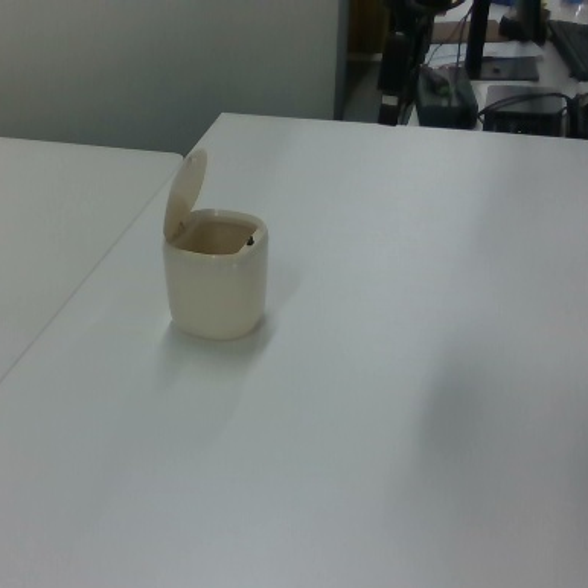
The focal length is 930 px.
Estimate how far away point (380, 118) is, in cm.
102.1
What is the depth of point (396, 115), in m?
1.01
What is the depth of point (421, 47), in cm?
98.8
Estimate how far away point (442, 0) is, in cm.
95.4
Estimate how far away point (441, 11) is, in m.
0.96
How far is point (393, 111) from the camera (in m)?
1.00
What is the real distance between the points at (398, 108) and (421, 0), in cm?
11.1
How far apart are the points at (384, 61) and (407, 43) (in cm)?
2.9
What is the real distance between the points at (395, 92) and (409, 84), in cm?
11.9
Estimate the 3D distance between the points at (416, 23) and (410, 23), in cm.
0.9
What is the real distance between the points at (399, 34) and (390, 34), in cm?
0.9
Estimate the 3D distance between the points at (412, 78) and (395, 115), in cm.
9.3
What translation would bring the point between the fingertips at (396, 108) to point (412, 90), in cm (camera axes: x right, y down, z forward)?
2.4, -2.8, 2.5
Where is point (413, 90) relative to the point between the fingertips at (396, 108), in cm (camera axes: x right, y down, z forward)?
2.6, -2.8, 2.4
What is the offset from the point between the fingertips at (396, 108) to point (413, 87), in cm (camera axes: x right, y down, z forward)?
2.5, -3.1, 2.2
